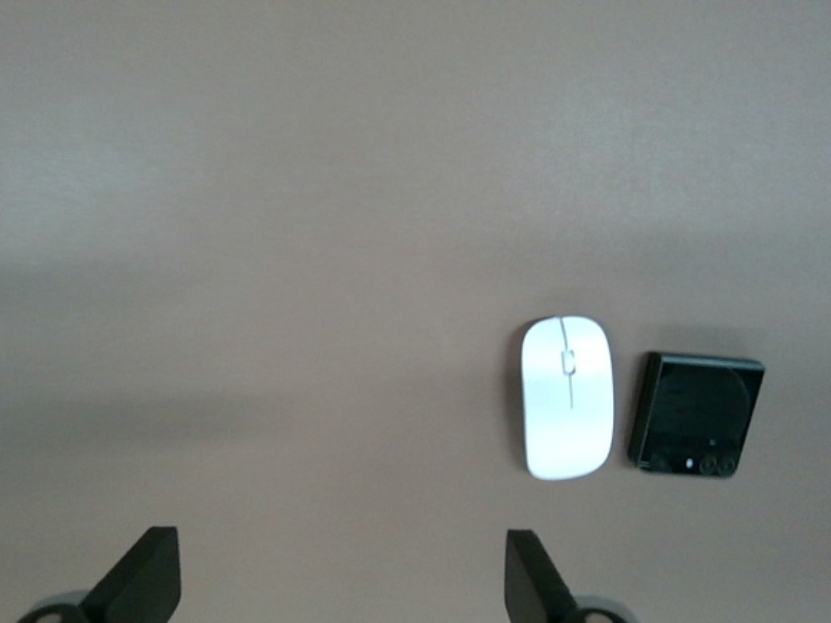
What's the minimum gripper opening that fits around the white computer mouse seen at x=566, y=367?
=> The white computer mouse seen at x=566, y=367: about 5.7 cm.
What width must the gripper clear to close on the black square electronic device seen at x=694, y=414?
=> Probably around 7.6 cm.
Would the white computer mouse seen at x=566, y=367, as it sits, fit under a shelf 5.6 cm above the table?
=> Yes
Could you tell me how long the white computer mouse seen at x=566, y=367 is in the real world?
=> About 11.1 cm.
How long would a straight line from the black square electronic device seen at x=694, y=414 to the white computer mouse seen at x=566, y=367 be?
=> Close to 10.1 cm.
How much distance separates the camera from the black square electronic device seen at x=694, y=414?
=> Around 37.2 cm.
